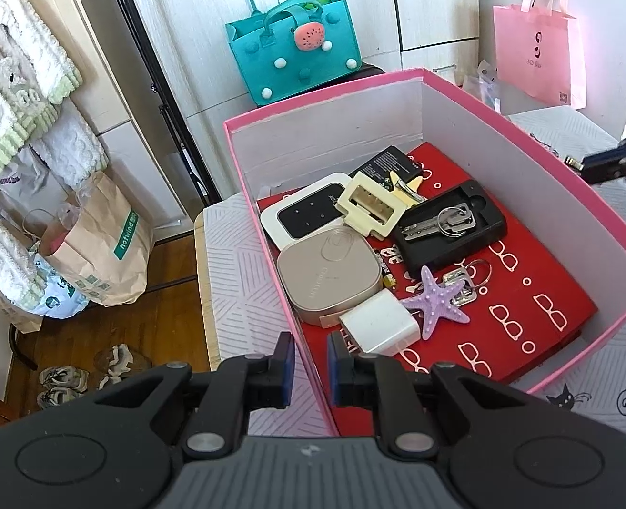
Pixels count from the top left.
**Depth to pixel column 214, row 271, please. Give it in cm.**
32.2 centimeters.

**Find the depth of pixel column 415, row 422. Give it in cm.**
6.6 centimeters.

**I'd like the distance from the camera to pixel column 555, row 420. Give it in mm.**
57 millimeters.

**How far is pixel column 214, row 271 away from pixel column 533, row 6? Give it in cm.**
107.8 centimeters.

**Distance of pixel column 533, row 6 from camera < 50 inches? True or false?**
True.

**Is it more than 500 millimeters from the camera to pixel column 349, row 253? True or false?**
False.

